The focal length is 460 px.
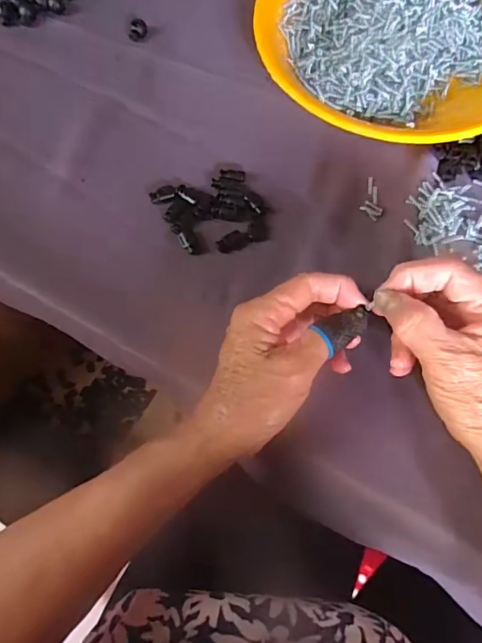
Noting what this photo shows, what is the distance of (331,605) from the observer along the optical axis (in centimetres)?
33.0

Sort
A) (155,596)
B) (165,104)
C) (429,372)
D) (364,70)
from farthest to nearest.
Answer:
(165,104), (364,70), (155,596), (429,372)

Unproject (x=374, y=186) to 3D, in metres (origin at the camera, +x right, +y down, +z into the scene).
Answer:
(0.106, -0.107, 0.369)

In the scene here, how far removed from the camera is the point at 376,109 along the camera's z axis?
37.0cm

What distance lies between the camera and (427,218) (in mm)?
358

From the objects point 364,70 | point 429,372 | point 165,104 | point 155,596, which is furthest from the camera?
point 165,104

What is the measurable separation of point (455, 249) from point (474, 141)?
93 mm

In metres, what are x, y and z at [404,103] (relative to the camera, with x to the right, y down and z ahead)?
(0.131, -0.175, 0.372)

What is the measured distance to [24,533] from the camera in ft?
0.873

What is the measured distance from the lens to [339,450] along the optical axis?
311 millimetres

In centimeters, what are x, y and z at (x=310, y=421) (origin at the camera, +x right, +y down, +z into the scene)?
(4.7, 6.7, 31.1)

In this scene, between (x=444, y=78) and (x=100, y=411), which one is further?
(x=100, y=411)

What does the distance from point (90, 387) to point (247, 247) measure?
2.029 ft

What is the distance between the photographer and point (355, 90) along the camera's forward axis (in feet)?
1.203

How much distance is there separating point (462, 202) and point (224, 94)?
22.5 centimetres

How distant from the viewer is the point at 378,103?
0.370 m

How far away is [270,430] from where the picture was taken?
261 mm

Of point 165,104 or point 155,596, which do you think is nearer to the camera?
point 155,596

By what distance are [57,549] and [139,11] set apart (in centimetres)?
46.3

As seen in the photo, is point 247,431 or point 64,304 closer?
point 247,431

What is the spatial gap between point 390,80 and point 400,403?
25.6 centimetres

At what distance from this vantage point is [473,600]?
0.358m

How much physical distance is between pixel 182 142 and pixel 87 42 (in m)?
0.143
